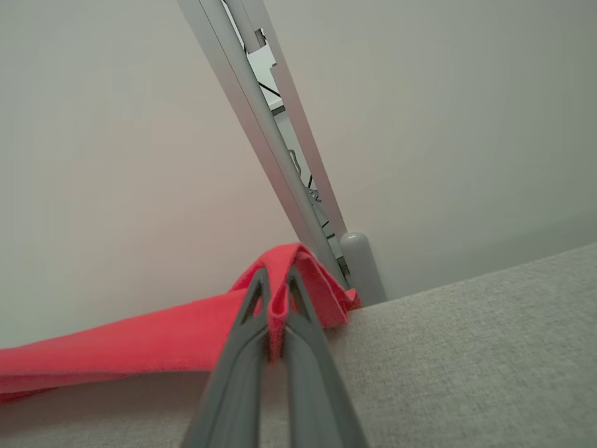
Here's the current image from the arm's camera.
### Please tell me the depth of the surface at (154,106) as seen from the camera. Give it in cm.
35.5

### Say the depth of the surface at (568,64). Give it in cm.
33.1

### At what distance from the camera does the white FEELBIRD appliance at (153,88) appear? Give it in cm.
Not in frame

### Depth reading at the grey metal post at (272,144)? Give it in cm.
38.1

